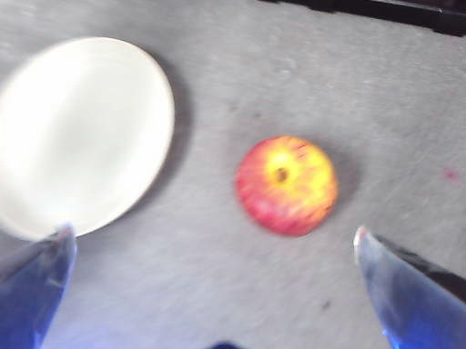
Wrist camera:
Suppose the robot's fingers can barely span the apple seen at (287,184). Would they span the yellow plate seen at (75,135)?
No

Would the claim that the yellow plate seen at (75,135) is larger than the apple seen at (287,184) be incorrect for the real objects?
No

